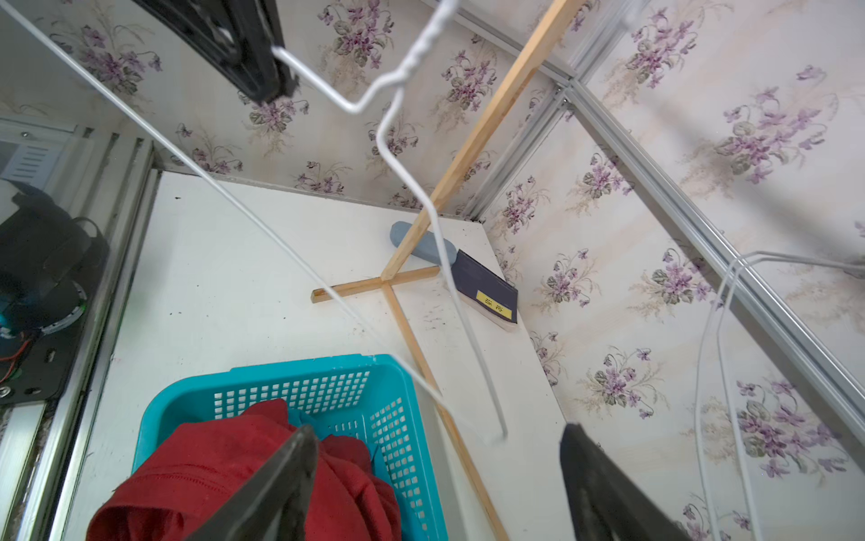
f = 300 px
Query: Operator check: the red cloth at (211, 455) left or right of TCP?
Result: Left
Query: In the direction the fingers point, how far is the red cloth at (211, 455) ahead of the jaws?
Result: 3.1 in
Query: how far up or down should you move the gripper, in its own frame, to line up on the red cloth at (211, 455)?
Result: Down 5.0 in
